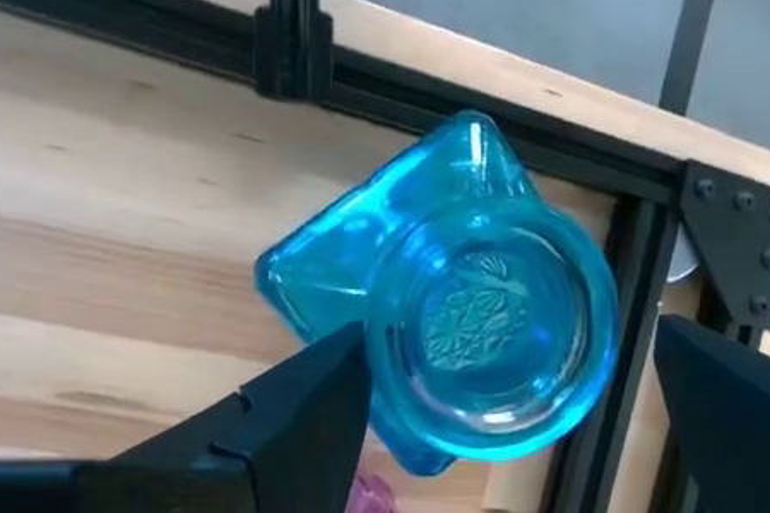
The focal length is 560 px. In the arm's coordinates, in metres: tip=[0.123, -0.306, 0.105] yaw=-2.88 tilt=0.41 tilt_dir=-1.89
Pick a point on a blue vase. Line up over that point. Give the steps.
Blue vase: pixel (479, 288)
Going straight down, the gripper lands at: (516, 341)
Gap right in the picture ≈ -0.008 m
Gap up in the picture ≈ 0.012 m
Picture right, in the arm's axes = (cos(yaw), sin(yaw)) = (cos(-2.88), sin(-2.88)) = (-0.966, -0.259)
Picture up, in the arm's axes = (-sin(yaw), cos(yaw)) = (0.259, -0.966)
Move = gap right × picture right + gap up × picture up = -0.008 × (-0.966, -0.259) + 0.012 × (0.259, -0.966) = (0.011, -0.010) m
Goal = tip + move = (0.123, -0.306) + (0.011, -0.010) = (0.134, -0.316) m
Length of the move = √(0.011² + (-0.010)²) = 0.015 m
Already lined up (within 0.02 m)? 0.015 < 0.02, so yes
